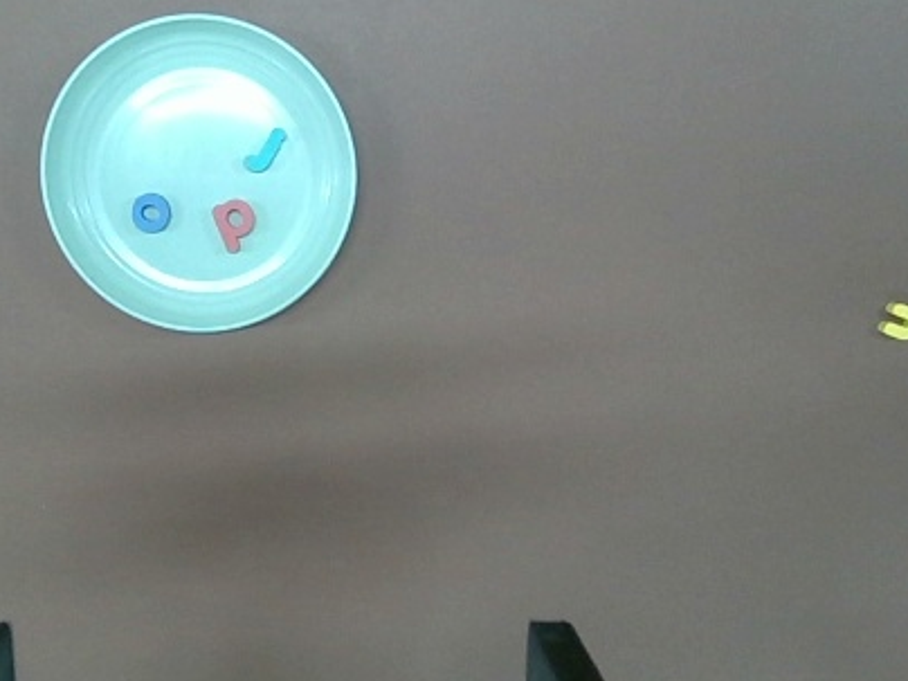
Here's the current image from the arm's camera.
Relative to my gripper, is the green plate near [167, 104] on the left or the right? left
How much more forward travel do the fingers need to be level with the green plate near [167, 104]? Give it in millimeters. 407
